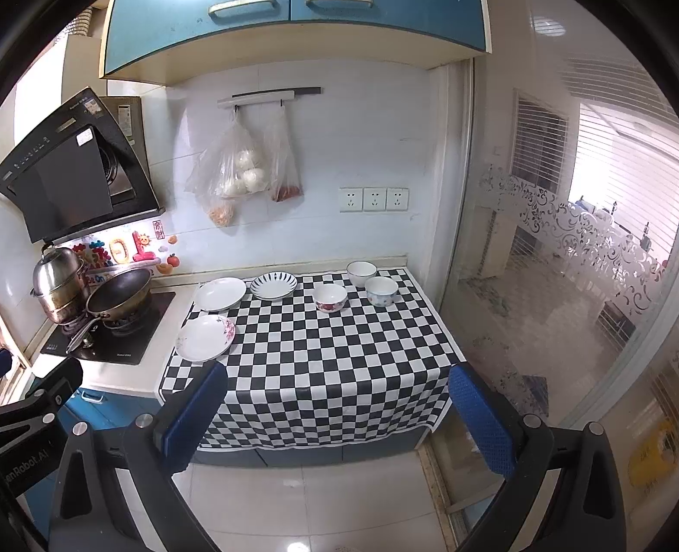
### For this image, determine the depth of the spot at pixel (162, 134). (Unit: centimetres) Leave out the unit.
70

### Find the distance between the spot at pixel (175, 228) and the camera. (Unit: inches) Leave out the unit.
36

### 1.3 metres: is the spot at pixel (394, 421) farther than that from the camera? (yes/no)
no

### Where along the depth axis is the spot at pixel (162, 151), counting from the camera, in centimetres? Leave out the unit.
73

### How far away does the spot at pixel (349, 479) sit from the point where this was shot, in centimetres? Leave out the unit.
99

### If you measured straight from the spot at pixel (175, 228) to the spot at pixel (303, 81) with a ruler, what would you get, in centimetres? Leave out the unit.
72

